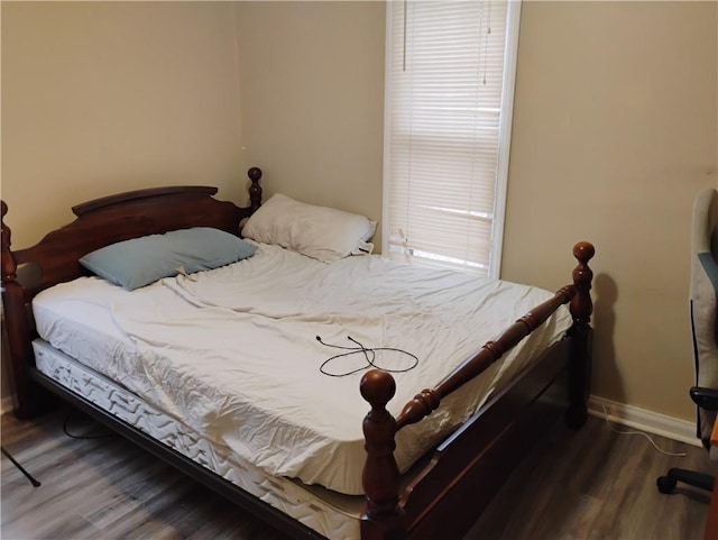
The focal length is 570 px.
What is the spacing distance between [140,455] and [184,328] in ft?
2.19

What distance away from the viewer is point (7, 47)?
2.57 m

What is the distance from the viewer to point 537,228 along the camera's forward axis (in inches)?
108

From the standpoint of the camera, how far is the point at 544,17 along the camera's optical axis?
2.51m

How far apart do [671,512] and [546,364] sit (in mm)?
679

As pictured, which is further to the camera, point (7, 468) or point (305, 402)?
point (7, 468)

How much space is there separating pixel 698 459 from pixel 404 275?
4.93 feet

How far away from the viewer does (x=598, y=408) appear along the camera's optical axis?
2750mm

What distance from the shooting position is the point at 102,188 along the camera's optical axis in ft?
10.00

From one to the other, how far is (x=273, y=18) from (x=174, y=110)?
31.4 inches

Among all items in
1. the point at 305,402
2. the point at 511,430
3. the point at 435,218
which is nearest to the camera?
the point at 305,402

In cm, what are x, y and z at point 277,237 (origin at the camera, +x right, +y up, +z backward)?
(-47, 19, -329)

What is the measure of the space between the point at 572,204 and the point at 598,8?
0.83 m

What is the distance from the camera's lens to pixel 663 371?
2555 millimetres

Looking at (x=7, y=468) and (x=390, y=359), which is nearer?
(x=390, y=359)

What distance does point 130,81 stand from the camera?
3064 millimetres

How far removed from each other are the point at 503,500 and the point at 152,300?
1668mm

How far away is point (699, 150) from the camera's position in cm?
229

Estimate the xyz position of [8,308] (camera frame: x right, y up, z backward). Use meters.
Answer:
(-1.56, -0.17, -2.54)

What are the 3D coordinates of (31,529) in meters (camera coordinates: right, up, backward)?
(-1.17, -0.93, -2.04)

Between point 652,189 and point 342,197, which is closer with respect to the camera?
point 652,189

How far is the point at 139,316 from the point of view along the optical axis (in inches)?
92.0

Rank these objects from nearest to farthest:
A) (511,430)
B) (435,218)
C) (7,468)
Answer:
1. (511,430)
2. (7,468)
3. (435,218)
